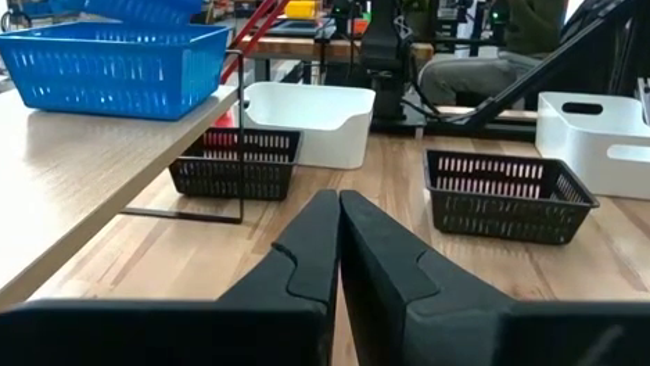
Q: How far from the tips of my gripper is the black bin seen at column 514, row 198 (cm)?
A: 37.3 cm
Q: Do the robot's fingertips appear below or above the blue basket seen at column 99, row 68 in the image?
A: below
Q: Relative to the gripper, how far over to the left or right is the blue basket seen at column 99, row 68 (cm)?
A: left 16.3 cm
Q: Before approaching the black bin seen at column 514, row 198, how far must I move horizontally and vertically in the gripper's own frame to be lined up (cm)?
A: right 19.0 cm and down 14.8 cm
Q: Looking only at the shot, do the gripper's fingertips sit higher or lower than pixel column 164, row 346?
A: higher
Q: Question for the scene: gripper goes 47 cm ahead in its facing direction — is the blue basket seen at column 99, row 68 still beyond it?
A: no
